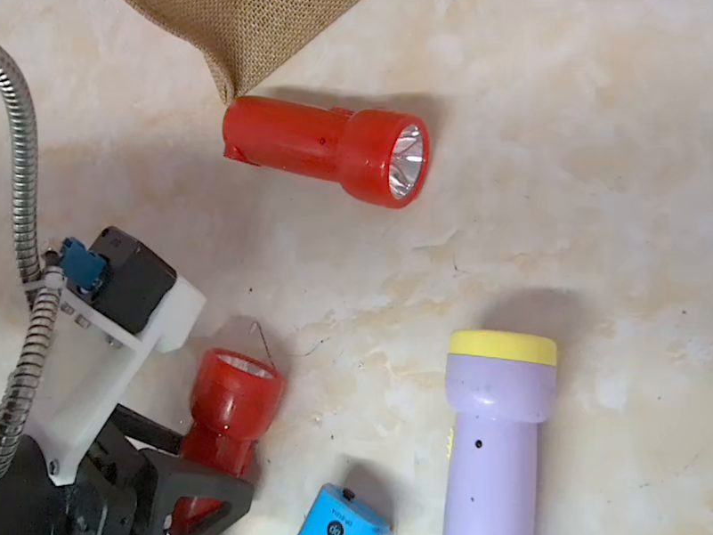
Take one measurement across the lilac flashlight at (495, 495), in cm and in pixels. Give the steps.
Real size ≈ 3.6 cm
Edges: (447, 492), (535, 499)
Apparent size = √((535 - 447)² + (499 - 492)²) = 88 px
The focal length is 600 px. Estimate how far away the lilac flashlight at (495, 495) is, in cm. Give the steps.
Depth = focal length × real size / apparent size = 600 × 3.6 / 88 = 24.5 cm
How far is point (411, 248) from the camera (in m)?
0.321
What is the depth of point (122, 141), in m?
0.437
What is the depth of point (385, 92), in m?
0.349
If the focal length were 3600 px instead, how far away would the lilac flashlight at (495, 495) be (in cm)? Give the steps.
Depth = focal length × real size / apparent size = 3600 × 3.6 / 88 = 147.3 cm
